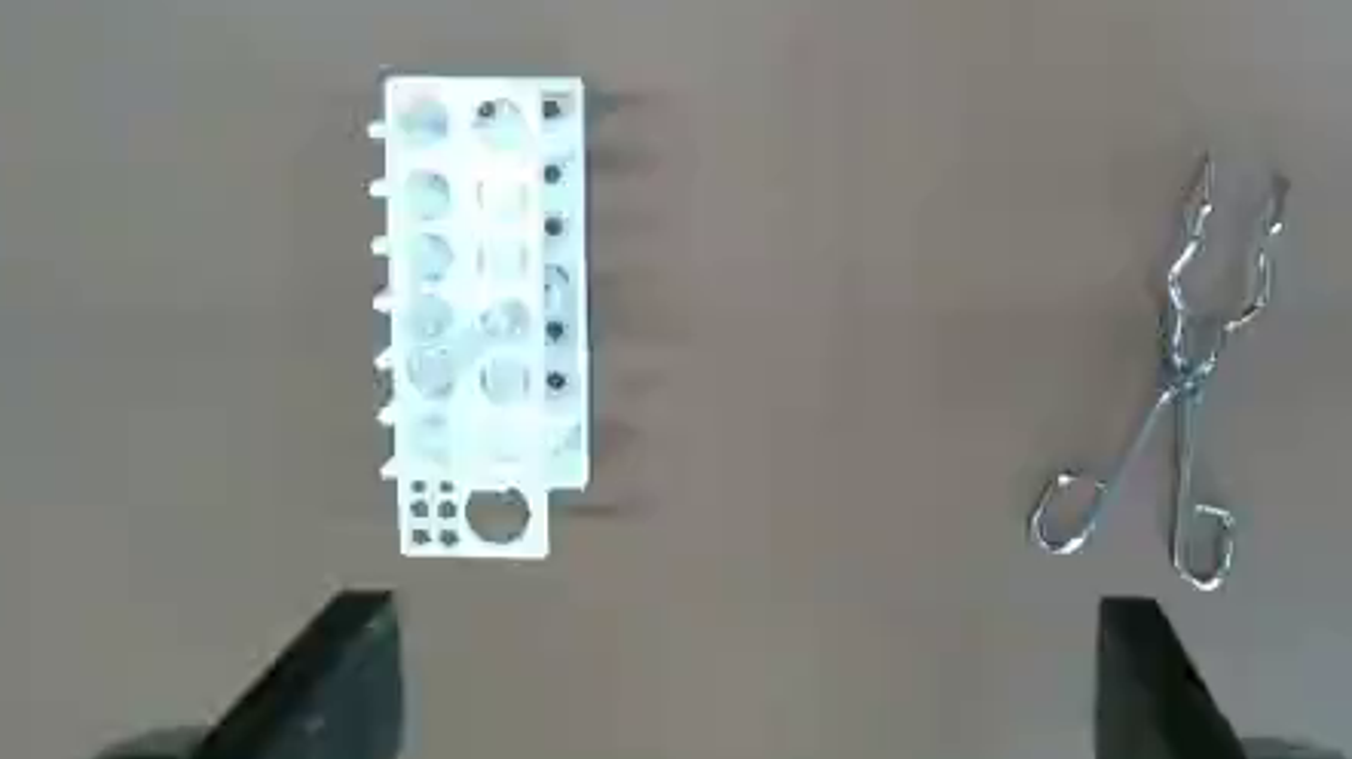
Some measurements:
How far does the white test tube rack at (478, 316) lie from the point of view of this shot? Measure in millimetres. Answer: 540 mm.
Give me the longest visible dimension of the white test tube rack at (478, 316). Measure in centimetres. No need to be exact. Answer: 22 cm.
